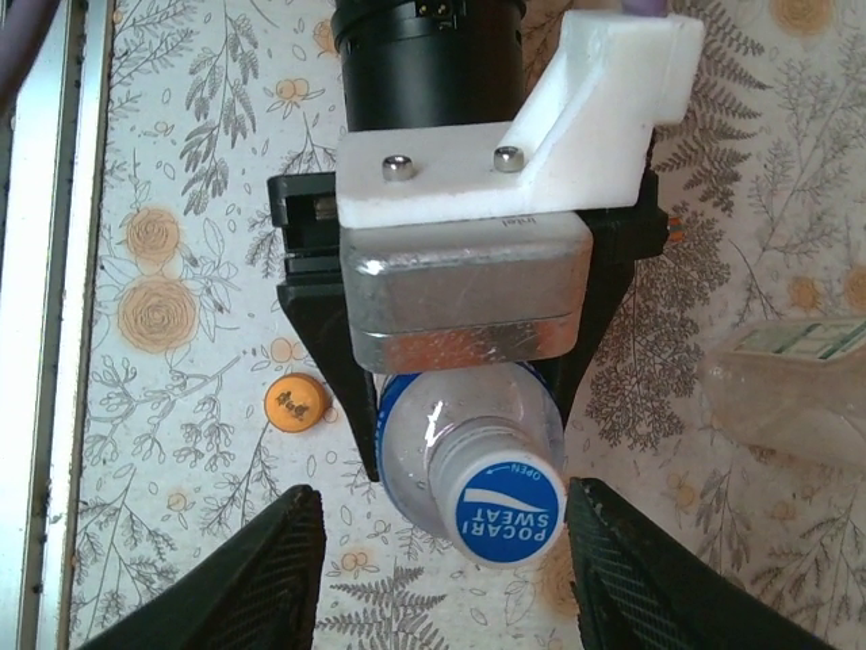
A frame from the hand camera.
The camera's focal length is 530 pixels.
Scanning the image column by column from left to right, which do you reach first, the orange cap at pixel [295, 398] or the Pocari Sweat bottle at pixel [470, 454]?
the orange cap

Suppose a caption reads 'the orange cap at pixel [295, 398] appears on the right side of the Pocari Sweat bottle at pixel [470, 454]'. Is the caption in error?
yes

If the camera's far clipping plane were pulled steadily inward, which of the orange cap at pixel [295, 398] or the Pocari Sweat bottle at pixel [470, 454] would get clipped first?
the orange cap

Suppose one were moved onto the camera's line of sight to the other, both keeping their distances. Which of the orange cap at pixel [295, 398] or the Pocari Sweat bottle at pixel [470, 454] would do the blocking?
the Pocari Sweat bottle

